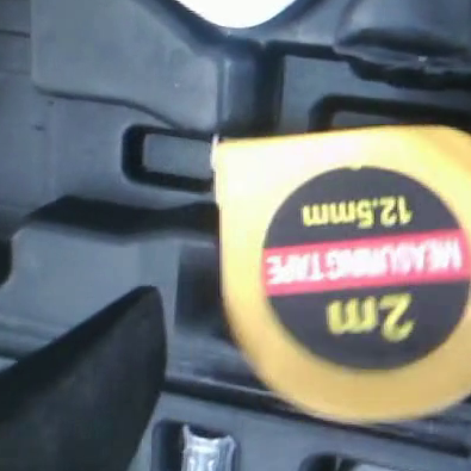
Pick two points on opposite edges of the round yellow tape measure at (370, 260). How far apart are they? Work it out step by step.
Real span ≈ 5.1 cm
Edges: (359, 130), (385, 420)
Apparent span = √((385 - 359)² + (420 - 130)²) = 291 px
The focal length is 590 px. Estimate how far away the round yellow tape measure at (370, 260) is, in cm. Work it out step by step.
Distance from the camera = focal length · real span / apparent span = 590 · 5.1 / 291 = 10.3 cm
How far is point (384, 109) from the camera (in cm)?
14.0
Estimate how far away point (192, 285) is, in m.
0.141
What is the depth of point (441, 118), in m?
0.136
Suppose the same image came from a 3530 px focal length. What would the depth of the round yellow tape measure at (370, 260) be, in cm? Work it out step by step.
Distance from the camera = focal length · real span / apparent span = 3530 · 5.1 / 291 = 61.9 cm
